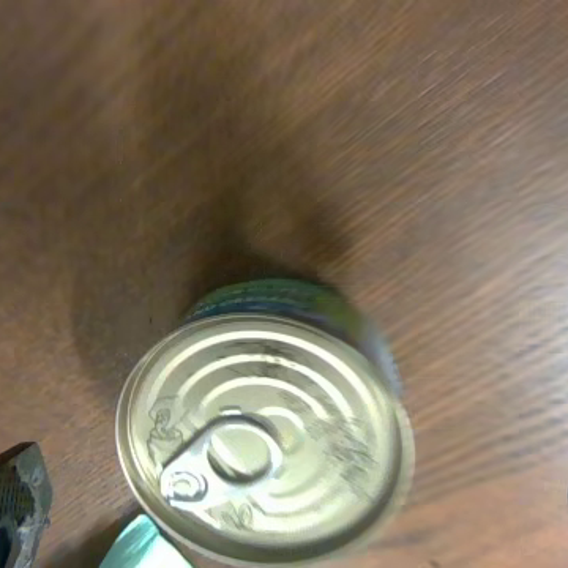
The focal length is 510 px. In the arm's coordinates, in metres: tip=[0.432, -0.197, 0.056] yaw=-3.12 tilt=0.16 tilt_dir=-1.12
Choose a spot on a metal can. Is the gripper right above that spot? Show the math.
Metal can: at (265, 452)
Going straight down, the gripper lands at: (321, 389)
Error right in the image ≈ -0.014 m
Error up in the image ≈ -0.019 m
Image right, in the arm's axes = (cos(yaw), sin(yaw)) = (cos(-3.12), sin(-3.12)) = (-1.000, -0.022)
Image up, in the arm's axes = (-sin(yaw), cos(yaw)) = (0.022, -1.000)
Move = error right × image right + error up × image up = -0.014 × (-1.000, -0.022) + (-0.019) × (0.022, -1.000) = (0.014, 0.019) m
New position = tip + move = (0.432, -0.197) + (0.014, 0.019) = (0.446, -0.178) m
Distance to move = √(0.014² + 0.019²) = 0.024 m
Lined up (within 0.02 m)? 0.024 ≥ 0.02, so no
